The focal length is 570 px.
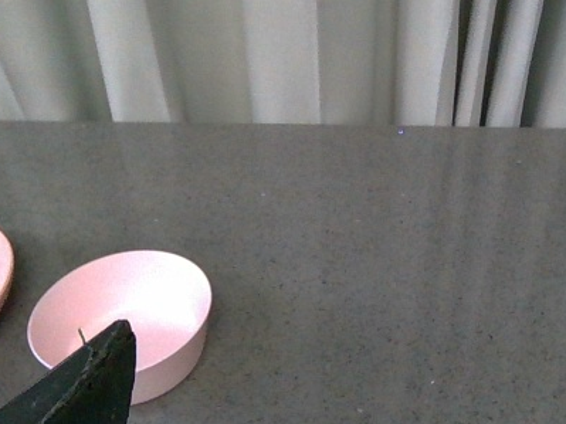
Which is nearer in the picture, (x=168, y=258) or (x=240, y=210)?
(x=168, y=258)

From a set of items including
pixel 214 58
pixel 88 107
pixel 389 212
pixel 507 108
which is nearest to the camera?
pixel 389 212

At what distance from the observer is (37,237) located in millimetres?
548

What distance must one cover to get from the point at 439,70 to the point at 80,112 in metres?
0.49

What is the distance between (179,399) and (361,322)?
143 millimetres

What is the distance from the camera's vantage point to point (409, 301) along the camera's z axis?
44.6 centimetres

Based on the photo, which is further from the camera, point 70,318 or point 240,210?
point 240,210

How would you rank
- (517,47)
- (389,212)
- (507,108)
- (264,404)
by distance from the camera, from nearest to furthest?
(264,404) < (389,212) < (517,47) < (507,108)

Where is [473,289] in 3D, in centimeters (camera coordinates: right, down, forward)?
(15.5, 6.4, 45.2)

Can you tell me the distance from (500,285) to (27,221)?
0.45 m

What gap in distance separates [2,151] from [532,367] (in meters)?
0.65

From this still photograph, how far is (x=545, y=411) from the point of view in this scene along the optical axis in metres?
0.35

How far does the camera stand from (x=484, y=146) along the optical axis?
683 mm

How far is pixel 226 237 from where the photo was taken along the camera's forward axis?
1.755ft

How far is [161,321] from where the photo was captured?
435 mm

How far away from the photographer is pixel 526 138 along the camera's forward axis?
69.9 centimetres

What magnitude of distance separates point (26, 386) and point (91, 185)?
11.13 inches

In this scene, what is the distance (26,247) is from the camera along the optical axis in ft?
1.75

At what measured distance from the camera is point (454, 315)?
1.409ft

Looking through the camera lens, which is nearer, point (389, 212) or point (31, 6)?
point (389, 212)

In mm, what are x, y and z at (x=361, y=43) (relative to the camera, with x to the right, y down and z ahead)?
(94, -203, 673)

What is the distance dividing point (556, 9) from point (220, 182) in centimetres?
42.4

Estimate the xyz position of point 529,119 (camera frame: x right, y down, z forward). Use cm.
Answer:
(31.8, -11.9, 70.7)
